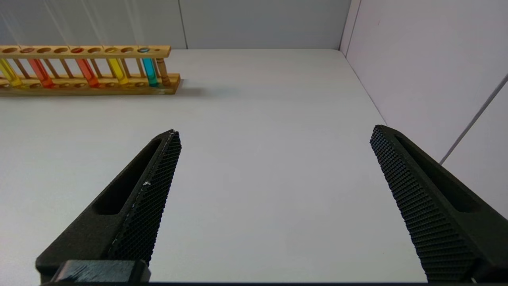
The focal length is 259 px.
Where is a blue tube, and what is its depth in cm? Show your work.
Pixel: (149, 71)
Opposite edges: (146, 58), (154, 86)
Span in the image = sqrt((154 - 146)**2 + (86 - 58)**2) = 29 px
True span ~ 5.6 cm
Depth = focal length * true span / span in the image = 259 * 5.6 / 29 = 50.0 cm
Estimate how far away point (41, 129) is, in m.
0.404
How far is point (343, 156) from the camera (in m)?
0.397
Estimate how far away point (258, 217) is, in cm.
29.9
